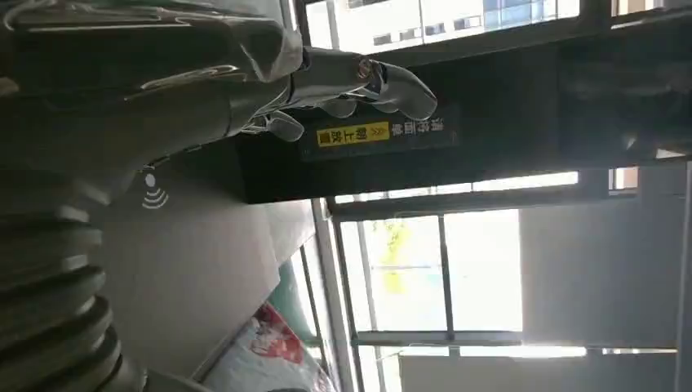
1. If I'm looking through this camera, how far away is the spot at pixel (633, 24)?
13.7 in
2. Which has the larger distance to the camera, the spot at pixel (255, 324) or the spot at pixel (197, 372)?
The spot at pixel (255, 324)
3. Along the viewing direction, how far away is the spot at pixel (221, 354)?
16.5 in
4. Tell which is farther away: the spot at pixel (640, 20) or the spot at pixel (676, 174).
The spot at pixel (676, 174)
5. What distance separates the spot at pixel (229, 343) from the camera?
17.3 in
